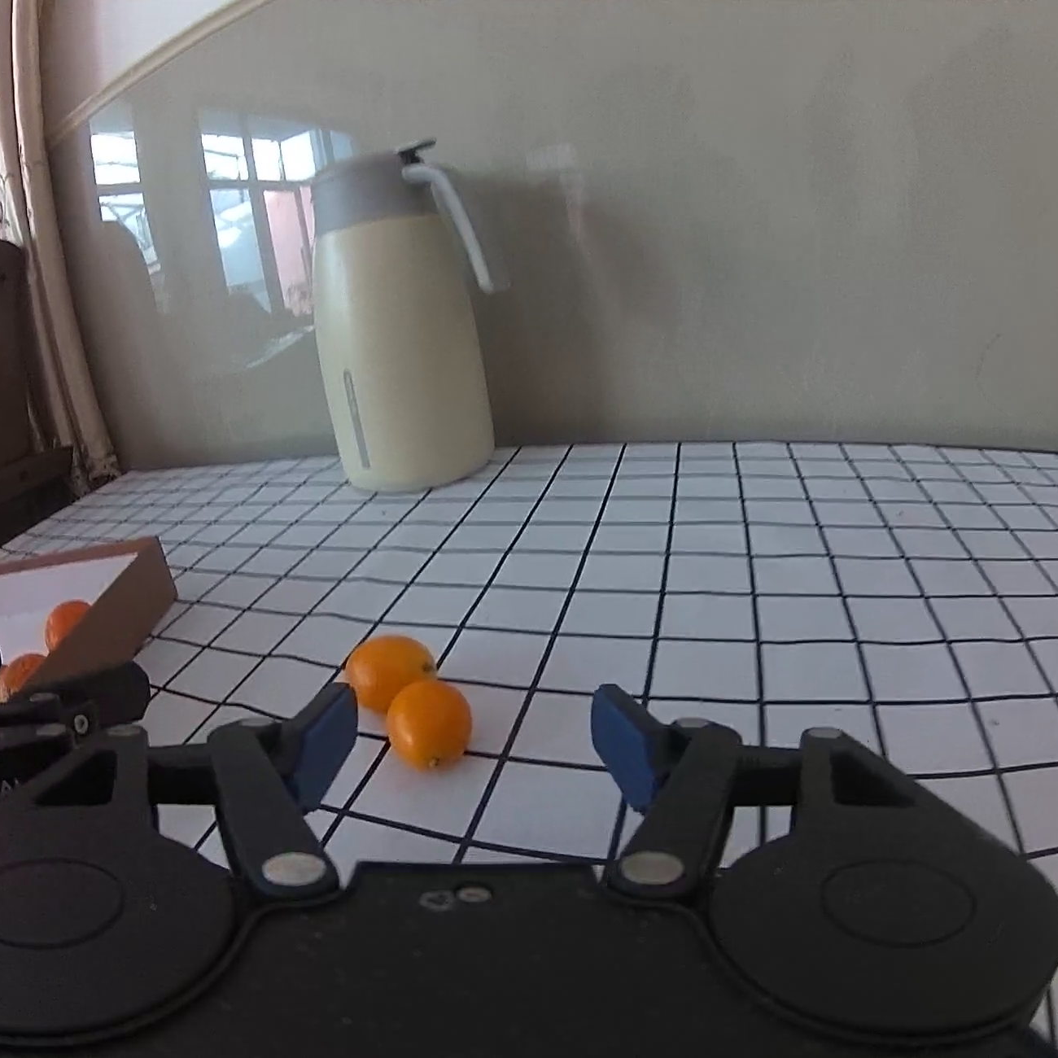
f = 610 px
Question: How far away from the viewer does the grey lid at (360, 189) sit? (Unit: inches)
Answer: That's 15.1 in.

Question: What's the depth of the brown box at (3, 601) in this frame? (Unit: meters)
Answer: About 0.375 m.

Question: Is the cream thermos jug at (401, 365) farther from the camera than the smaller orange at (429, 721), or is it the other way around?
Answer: That would be the cream thermos jug.

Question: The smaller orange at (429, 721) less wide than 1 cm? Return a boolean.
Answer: False

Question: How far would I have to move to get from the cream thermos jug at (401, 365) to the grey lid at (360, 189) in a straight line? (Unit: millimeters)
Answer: I'd say 141 mm.

